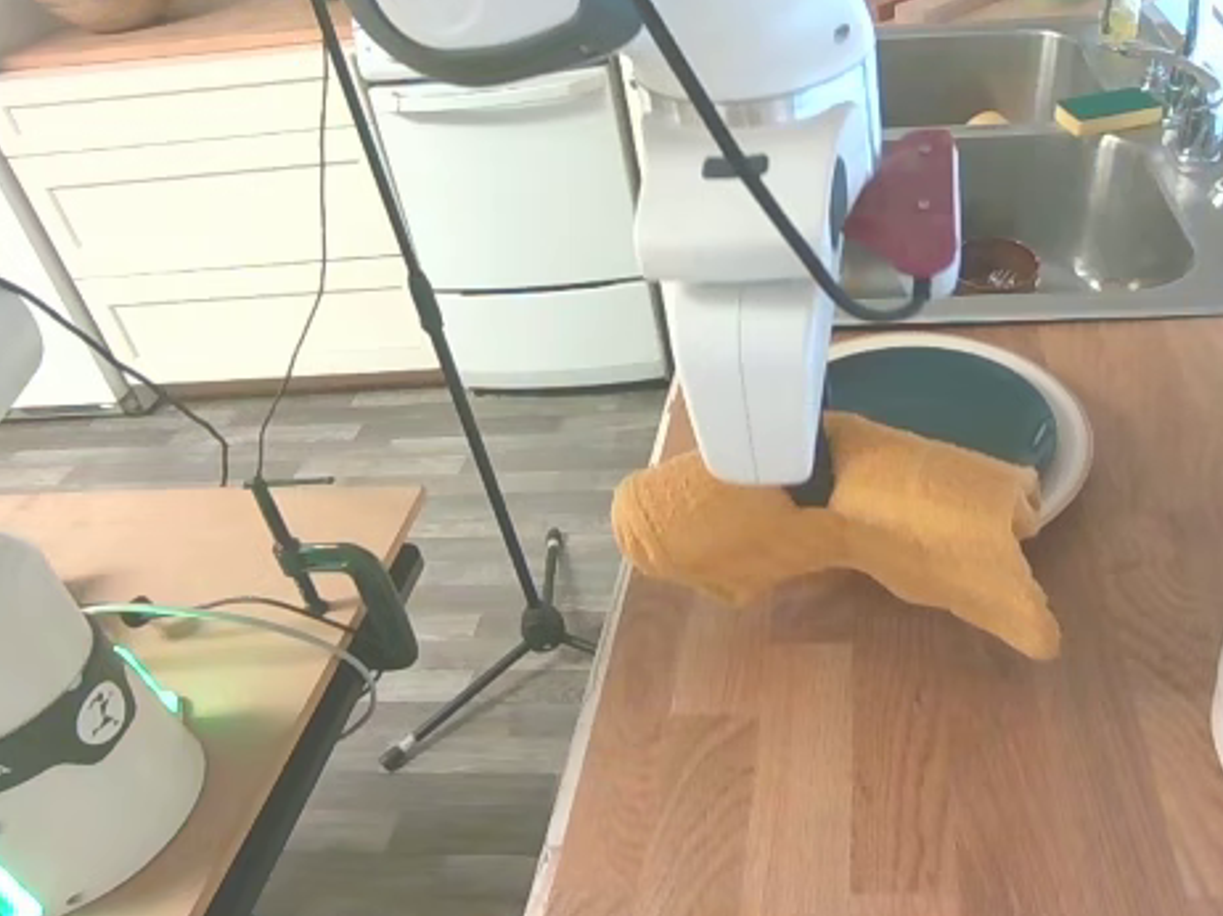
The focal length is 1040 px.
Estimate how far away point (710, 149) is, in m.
0.35
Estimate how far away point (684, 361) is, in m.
0.34
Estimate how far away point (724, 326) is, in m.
0.34
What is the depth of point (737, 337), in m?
0.34
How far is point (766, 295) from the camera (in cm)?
33.7
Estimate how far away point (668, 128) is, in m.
0.36
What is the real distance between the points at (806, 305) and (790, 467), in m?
0.06
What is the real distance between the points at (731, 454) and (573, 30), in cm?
14.9
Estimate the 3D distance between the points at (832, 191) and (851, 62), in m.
0.05
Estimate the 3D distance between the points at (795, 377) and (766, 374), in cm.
1.0
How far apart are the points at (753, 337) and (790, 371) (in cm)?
1.7
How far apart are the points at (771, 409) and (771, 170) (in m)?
0.08
